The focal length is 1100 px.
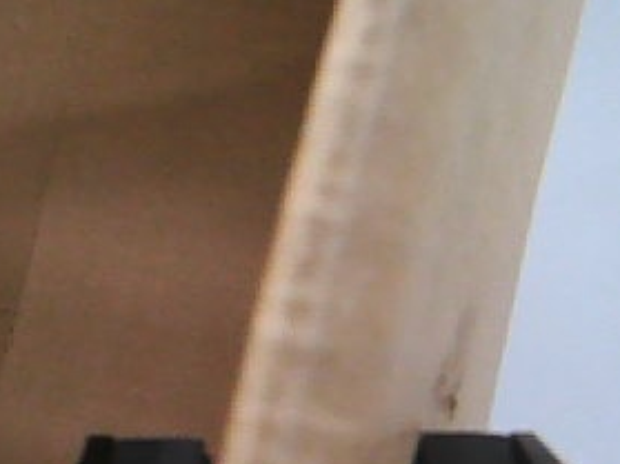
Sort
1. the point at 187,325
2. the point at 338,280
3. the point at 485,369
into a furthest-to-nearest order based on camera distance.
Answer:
the point at 187,325 → the point at 485,369 → the point at 338,280

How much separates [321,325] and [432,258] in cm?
2.3

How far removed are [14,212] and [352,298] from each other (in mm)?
294

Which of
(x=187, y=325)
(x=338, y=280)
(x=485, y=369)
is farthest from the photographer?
(x=187, y=325)

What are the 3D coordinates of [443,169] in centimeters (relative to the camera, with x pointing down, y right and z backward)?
(-0.5, 1.1, -9.1)

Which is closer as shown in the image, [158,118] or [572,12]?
[572,12]

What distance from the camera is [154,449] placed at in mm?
103

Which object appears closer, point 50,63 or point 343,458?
point 343,458

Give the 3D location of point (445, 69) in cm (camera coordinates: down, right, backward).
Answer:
(-1.3, 1.1, -8.7)

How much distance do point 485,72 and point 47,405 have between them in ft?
0.860

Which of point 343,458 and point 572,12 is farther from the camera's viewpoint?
point 572,12

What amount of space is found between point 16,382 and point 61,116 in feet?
0.283

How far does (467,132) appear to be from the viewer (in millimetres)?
103

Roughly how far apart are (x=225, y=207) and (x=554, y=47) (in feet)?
0.539

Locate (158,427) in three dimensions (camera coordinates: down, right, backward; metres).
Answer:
(0.059, -0.045, -0.329)

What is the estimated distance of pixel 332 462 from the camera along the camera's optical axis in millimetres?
77

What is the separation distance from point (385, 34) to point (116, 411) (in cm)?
27.4

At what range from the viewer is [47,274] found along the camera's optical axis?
349 mm

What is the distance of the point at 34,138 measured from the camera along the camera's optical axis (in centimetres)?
35.4

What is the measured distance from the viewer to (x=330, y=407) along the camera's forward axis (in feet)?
0.248

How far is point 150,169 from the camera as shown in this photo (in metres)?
0.346

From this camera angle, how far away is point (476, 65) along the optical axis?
101 mm

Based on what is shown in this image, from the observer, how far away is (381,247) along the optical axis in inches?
3.08
